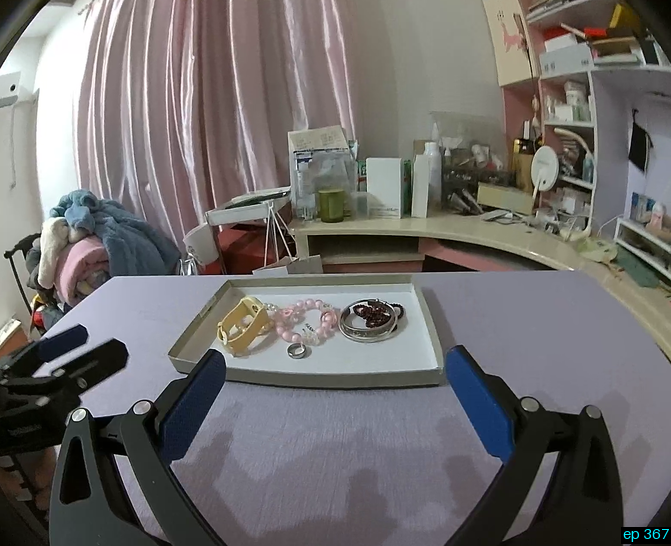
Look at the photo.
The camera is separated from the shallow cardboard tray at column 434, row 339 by 27.0 cm.
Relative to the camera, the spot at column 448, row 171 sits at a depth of 89.7 cm.
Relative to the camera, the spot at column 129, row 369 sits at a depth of 26.0 cm.
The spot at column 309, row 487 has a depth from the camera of 15.2 cm.
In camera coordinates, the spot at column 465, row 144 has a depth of 88.8 cm.
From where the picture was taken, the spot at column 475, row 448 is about 16.1 cm away.
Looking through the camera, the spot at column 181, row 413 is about 6.7 cm away.
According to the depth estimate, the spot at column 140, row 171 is 100.8 cm from the camera.
